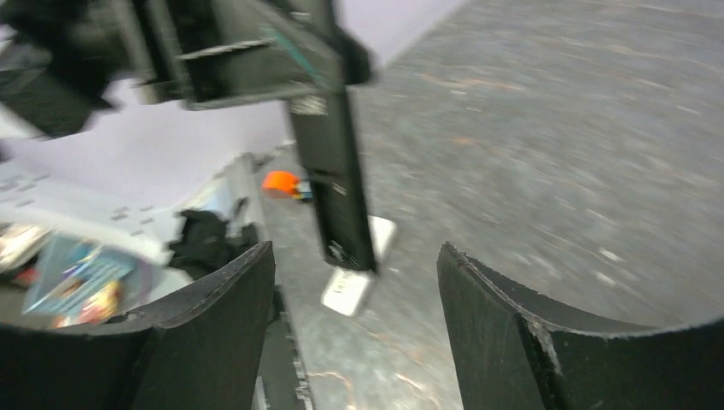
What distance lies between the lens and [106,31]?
0.201 metres

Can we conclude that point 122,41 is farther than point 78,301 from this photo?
No

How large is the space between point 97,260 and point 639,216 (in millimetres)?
885

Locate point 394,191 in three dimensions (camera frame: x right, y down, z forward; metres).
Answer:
(0.048, -0.021, 0.524)

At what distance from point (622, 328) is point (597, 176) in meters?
0.388

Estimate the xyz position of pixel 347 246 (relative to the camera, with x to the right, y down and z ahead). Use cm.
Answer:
(-0.6, 2.1, 19.0)

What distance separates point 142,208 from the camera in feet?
1.486

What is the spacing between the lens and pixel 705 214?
32.3cm

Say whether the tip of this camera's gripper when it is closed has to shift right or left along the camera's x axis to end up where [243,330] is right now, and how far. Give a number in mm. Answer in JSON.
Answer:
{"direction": "left", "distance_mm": 32}

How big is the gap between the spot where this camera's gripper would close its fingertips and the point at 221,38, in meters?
0.108

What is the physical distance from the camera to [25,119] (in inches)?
10.06

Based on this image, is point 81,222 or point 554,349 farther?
point 81,222

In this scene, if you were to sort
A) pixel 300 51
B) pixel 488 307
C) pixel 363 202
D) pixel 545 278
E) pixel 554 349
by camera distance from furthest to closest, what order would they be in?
1. pixel 545 278
2. pixel 363 202
3. pixel 300 51
4. pixel 488 307
5. pixel 554 349

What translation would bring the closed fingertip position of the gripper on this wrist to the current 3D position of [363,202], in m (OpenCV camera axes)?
(0.003, -0.019, 0.025)

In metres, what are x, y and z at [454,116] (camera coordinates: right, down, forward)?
(0.137, -0.130, 0.534)

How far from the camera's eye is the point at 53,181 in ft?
1.341

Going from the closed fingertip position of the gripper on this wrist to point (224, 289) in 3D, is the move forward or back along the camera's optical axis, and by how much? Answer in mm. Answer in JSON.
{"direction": "back", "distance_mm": 55}

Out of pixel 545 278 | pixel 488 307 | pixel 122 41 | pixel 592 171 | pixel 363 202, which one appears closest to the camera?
pixel 488 307

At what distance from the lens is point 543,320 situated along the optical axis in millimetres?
71

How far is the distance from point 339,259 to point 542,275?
0.851 ft

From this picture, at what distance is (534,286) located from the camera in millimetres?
367

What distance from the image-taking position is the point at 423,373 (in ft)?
1.245

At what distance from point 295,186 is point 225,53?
0.462 m

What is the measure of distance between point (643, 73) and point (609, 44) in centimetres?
6.6

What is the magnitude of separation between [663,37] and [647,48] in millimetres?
20

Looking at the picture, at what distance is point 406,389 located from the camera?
380 millimetres
